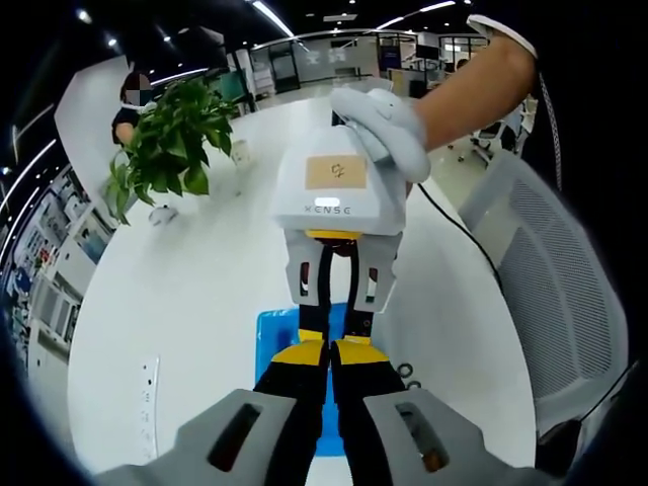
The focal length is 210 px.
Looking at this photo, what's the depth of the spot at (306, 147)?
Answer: 91 mm.
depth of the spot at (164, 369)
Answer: 230 mm.
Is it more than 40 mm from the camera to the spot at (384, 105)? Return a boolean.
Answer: True
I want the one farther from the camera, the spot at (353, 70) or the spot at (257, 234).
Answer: The spot at (353, 70).
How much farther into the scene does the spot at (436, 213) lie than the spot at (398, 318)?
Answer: 113 mm.
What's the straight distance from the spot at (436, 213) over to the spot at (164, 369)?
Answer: 567 mm.
